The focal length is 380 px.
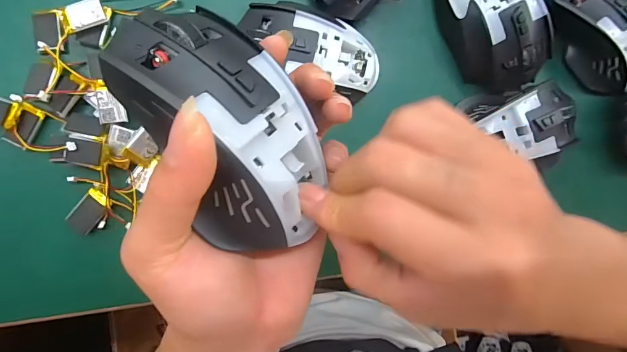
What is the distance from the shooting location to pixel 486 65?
0.311m

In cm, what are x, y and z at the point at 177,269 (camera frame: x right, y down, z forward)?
(-4.9, 3.4, 13.6)

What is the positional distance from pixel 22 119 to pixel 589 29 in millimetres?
457

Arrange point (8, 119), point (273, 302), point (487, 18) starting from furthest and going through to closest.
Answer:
point (487, 18) → point (8, 119) → point (273, 302)

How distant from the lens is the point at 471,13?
0.302 m

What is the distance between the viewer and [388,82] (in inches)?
12.63

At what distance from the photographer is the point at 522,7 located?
0.298 meters

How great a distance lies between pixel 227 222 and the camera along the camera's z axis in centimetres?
15.0

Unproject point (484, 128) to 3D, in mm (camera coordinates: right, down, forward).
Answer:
(133, -38, 303)

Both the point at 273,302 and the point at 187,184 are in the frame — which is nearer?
the point at 187,184

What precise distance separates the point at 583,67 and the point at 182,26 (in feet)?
1.159

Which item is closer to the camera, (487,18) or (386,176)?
(386,176)

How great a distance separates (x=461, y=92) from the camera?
32.1 centimetres

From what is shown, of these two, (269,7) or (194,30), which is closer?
(194,30)

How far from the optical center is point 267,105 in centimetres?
14.6

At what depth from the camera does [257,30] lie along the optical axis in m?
0.279

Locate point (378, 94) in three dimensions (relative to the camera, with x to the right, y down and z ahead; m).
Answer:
(0.054, -0.069, 0.321)

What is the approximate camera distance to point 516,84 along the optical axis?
0.325 meters

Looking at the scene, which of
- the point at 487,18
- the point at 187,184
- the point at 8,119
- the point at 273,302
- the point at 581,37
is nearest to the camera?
the point at 187,184

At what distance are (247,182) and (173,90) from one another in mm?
42

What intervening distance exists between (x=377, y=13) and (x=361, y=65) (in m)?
0.055

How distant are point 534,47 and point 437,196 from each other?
25.2 cm

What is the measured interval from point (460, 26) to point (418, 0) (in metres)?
0.043
